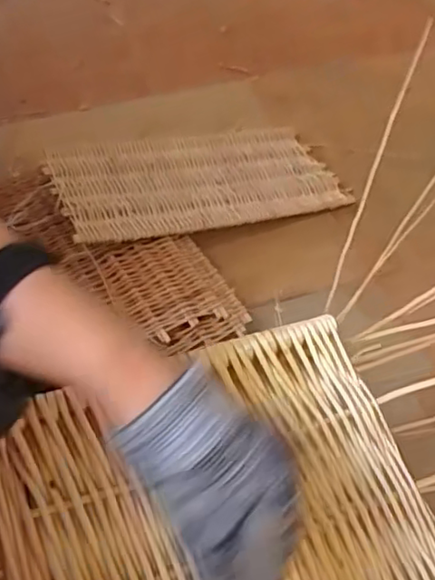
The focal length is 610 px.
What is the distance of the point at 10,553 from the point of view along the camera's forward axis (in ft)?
1.301

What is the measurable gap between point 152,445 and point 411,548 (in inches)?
10.68

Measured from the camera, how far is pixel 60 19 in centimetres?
142.3

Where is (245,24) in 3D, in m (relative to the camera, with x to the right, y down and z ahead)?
(0.059, -0.638, 1.500)

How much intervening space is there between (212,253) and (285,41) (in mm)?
676

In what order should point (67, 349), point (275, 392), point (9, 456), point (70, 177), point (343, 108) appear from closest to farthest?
point (67, 349)
point (9, 456)
point (275, 392)
point (70, 177)
point (343, 108)

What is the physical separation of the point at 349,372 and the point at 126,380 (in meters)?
0.264

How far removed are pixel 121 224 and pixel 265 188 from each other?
313mm

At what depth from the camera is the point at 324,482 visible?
46.8 centimetres

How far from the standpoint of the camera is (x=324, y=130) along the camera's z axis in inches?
50.23

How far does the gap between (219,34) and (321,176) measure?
20.37 inches

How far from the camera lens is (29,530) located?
0.407 metres

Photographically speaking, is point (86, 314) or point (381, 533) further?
point (381, 533)

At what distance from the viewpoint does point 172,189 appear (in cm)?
108.4

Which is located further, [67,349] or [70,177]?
[70,177]

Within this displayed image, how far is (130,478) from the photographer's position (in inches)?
17.19

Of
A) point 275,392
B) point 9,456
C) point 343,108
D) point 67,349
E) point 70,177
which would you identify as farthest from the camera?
point 343,108

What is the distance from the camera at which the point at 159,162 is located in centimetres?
110.8

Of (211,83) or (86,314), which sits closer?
(86,314)

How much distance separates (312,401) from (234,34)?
3.983ft

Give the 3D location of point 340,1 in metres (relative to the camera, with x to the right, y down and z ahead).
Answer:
(0.304, -0.738, 1.639)

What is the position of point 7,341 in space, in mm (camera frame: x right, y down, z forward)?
(-104, 26, 287)

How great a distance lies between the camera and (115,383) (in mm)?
298
